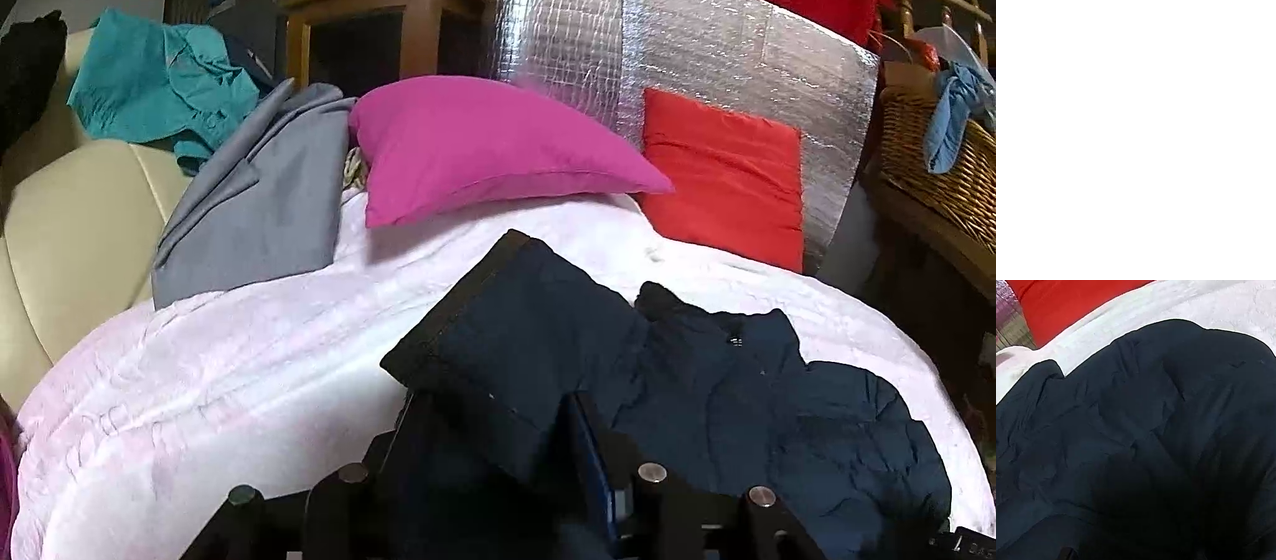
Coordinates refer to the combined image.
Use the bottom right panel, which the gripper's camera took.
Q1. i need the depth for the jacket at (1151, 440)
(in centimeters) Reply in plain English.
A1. The estimated depth of the jacket at (1151, 440) from the camera is 15.4 cm.

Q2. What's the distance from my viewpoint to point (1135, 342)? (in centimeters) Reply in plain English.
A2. The z-distance from the camera to point (1135, 342) is 22.6 cm.

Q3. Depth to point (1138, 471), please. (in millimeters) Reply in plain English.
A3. In this image, the depth of point (1138, 471) is roughly 146 mm.

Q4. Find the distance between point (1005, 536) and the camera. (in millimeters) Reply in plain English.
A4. The estimated depth of point (1005, 536) from the camera is 159 mm.

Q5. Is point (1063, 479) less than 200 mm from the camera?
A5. yes

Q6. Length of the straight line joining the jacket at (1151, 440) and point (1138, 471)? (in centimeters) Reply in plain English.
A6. From the jacket at (1151, 440) to point (1138, 471) it is 2.0 cm.

